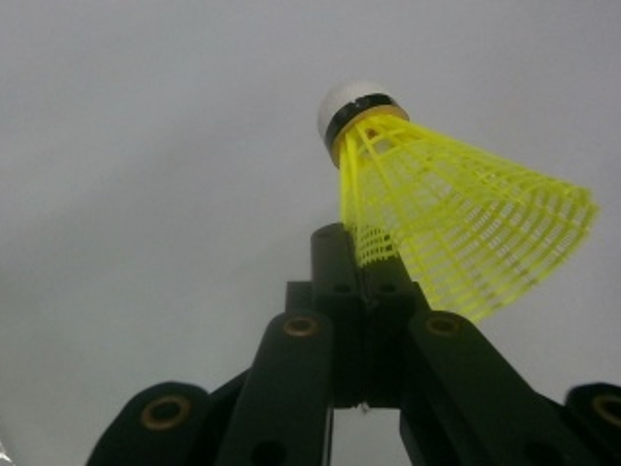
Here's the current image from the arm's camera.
(1) What depth would a depth sensor at the camera report for the shuttlecock at (437, 208) (meters)? Answer in a sentence.
Solution: The shuttlecock at (437, 208) lies at roughly 0.120 m from the camera.
(2) Give me the depth of the spot at (53, 387). Report lengths in meters. Answer in a sentence.
Solution: As far as I can tell, the spot at (53, 387) is 0.167 m from the camera.
(3) What is the true 3D distance from the shuttlecock at (437, 208) to the spot at (70, 113) (meters)? Answer in a sentence.
Solution: The Euclidean distance from the shuttlecock at (437, 208) to the spot at (70, 113) measures 0.183 m.
(4) Give an estimate of the distance between the spot at (544, 162) and the spot at (53, 387). Report lengths in meters. Answer in a sentence.
Solution: The distance from the spot at (544, 162) to the spot at (53, 387) is 0.308 m.
(5) Report the depth value at the spot at (544, 162). Report lengths in meters. Answer in a sentence.
Solution: The distance from the camera to the spot at (544, 162) is 0.286 m.
